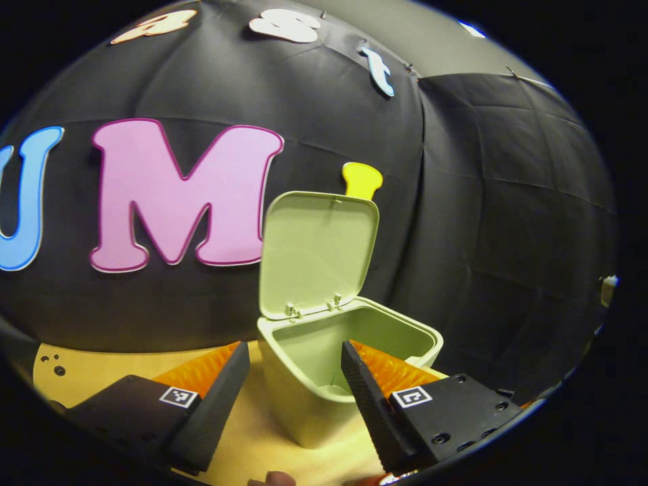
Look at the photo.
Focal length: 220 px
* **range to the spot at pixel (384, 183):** 66 centimeters.
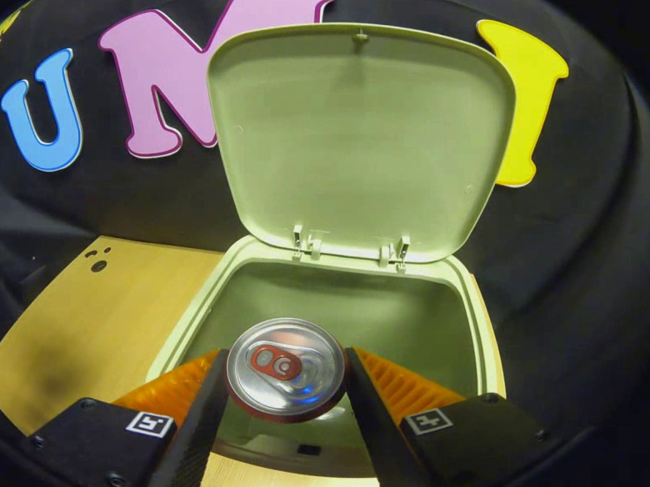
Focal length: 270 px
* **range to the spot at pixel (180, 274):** 53 centimeters.
